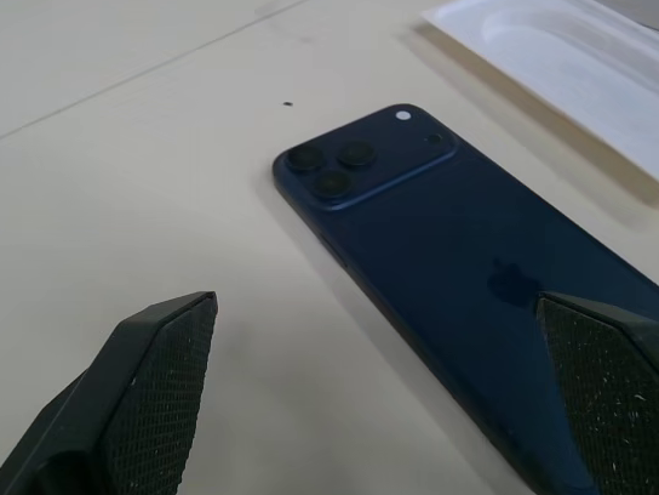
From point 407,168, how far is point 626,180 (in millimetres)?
86

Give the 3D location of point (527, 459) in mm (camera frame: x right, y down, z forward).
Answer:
(49, 52, 114)

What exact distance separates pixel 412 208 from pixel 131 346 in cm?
12.1

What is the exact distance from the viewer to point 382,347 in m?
0.143

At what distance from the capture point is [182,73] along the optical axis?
246mm

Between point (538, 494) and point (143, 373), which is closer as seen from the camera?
point (143, 373)

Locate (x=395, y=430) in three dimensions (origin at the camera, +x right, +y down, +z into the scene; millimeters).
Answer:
(18, 49, 126)

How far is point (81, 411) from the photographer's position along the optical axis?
0.193 ft

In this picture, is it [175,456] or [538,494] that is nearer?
[175,456]

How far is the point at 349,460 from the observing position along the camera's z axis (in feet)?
0.390

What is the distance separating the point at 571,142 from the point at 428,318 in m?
0.114

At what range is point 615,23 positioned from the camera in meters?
0.250

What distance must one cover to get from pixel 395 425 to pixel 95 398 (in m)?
0.087

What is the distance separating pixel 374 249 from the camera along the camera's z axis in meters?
0.160

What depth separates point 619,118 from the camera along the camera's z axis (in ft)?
0.679

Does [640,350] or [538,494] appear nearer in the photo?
[640,350]

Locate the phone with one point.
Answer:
(465, 276)

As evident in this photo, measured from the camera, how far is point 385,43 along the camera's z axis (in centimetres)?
25.5
